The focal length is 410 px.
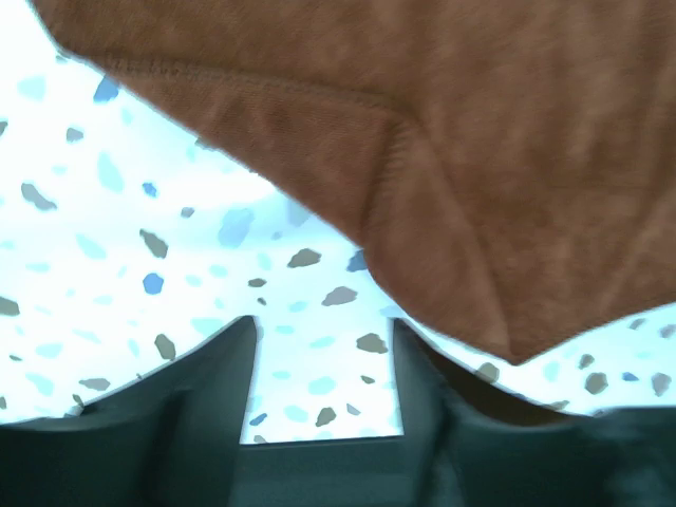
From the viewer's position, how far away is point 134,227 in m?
0.220

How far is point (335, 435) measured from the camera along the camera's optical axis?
287 millimetres

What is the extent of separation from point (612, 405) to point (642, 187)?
0.151 metres

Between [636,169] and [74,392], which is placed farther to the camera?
[74,392]

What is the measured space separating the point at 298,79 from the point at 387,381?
185 millimetres

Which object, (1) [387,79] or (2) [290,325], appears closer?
(1) [387,79]

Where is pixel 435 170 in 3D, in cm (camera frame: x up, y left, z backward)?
(4.2, -4.4, -19.9)

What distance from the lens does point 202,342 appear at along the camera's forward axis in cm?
25.3

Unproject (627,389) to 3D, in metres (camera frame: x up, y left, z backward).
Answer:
(-0.085, -0.183, -0.263)

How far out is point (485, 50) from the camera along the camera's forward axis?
176 millimetres

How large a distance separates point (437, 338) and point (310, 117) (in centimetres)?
14.7

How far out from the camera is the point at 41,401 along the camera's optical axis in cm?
27.8

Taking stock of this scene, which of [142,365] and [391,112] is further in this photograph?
[142,365]

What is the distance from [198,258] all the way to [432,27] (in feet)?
0.534

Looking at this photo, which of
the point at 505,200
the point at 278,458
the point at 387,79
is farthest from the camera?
the point at 278,458

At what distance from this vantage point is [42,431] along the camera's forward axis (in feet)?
0.135

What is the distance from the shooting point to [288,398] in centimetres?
27.2

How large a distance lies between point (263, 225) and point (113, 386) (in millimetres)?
159

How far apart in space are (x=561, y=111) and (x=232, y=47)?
15.0 centimetres

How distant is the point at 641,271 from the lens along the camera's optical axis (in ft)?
0.729

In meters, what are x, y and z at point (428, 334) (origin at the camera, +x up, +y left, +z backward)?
(-0.046, -0.050, -0.247)

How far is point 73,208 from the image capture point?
8.49 inches

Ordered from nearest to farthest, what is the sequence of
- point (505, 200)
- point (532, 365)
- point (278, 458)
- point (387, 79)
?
point (387, 79), point (505, 200), point (532, 365), point (278, 458)
